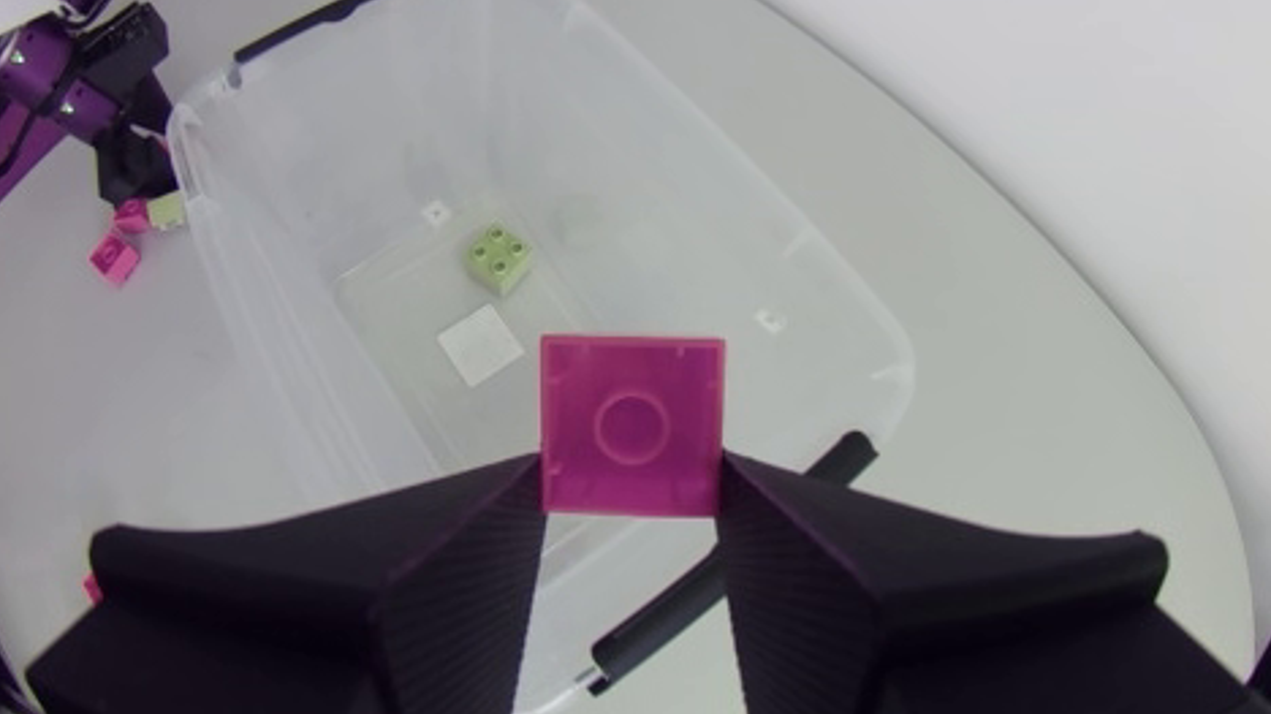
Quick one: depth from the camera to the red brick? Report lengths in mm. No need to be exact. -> 101
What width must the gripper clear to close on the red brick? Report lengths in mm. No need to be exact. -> 30
